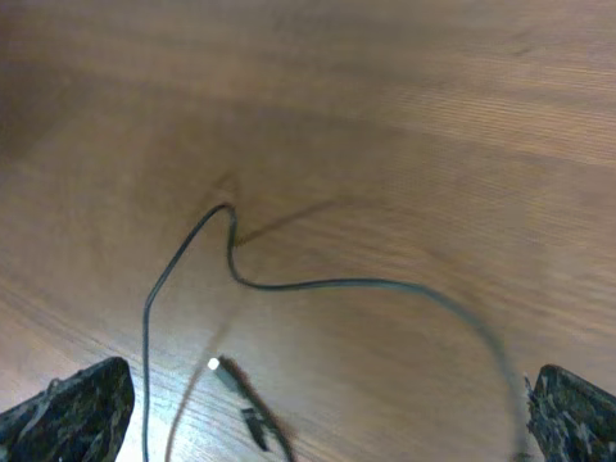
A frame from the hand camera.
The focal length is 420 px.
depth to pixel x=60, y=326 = 16.9 inches
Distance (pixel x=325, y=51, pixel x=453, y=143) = 5.2 inches
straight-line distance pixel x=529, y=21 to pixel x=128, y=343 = 16.2 inches
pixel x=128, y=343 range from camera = 15.2 inches
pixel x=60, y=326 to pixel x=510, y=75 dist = 18.1 inches
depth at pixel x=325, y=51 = 13.3 inches
